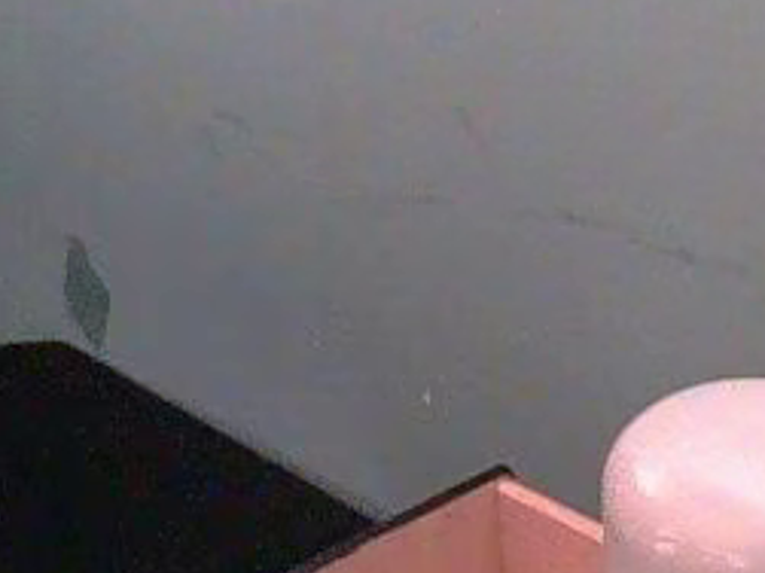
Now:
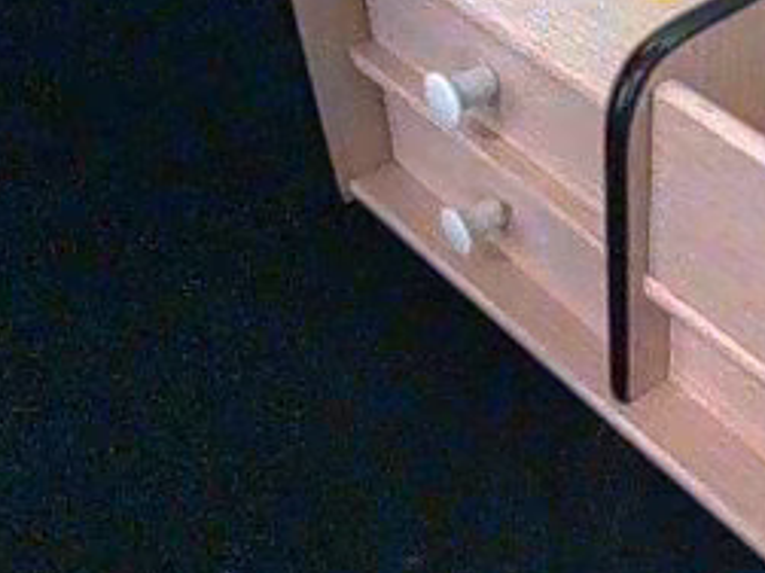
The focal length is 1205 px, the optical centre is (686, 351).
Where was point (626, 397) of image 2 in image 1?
out of view
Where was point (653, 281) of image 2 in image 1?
out of view
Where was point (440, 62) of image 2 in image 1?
out of view
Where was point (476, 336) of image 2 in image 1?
out of view
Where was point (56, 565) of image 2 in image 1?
out of view
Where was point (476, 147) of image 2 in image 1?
out of view
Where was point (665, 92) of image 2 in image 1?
out of view
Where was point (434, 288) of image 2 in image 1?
out of view
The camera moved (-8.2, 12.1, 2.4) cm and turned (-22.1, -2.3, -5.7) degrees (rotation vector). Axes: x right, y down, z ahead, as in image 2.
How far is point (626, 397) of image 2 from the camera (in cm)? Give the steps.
Match in image 1: out of view, so can't triangulate
Depth by eye ~ 27.1 cm
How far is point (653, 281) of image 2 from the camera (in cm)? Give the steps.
Match in image 1: out of view, so can't triangulate
Depth by eye ~ 24.5 cm
